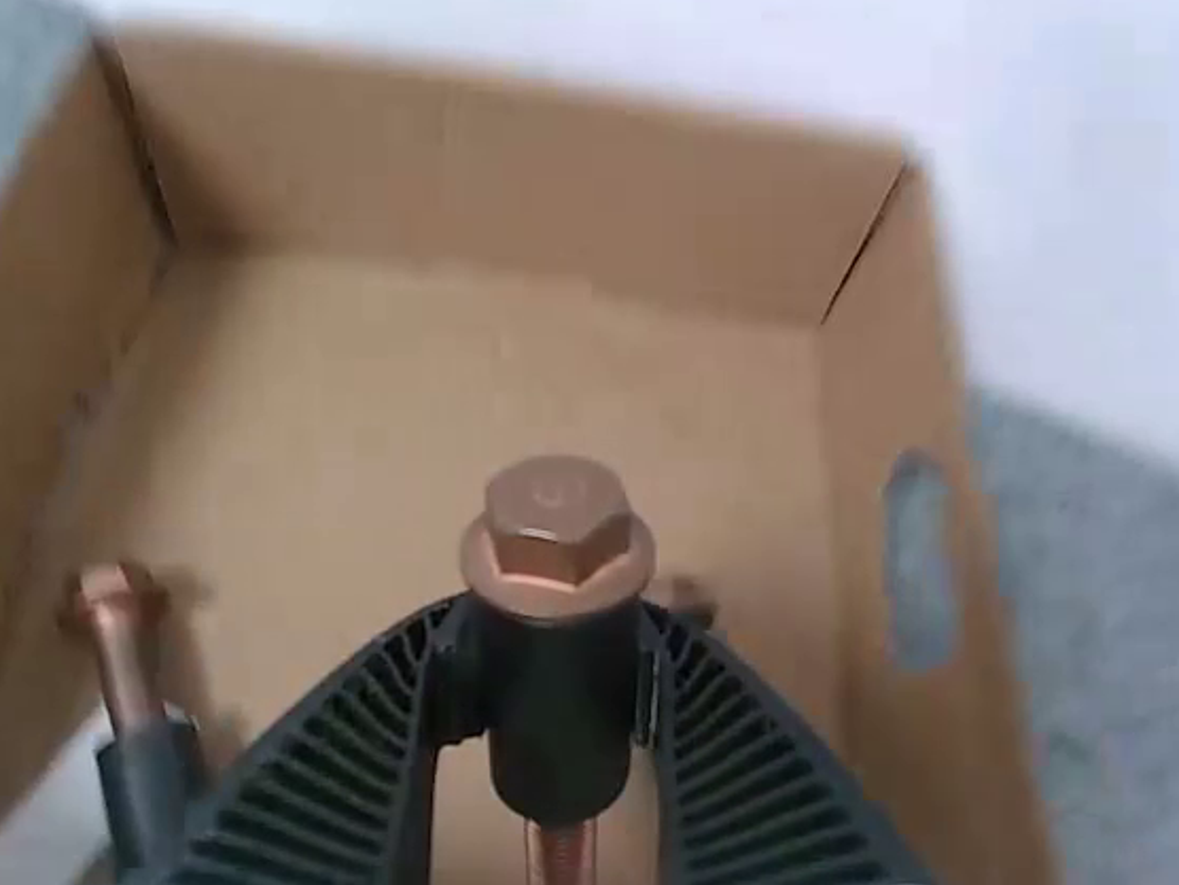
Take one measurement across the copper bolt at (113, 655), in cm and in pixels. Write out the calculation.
Physical size ≈ 3.3 cm
Endpoints: (113, 563), (113, 729)
Size in pixels = 729 − 563 = 166 px
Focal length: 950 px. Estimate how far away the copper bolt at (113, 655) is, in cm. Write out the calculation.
Distance from the camera = focal length × physical size / size in pixels = 950 × 3.3 / 166 = 18.9 cm
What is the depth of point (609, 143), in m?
0.229
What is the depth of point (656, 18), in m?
0.234
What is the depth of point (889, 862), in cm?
8.4
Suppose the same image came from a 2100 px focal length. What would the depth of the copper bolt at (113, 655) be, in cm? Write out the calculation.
Distance from the camera = focal length × physical size / size in pixels = 2100 × 3.3 / 166 = 41.7 cm
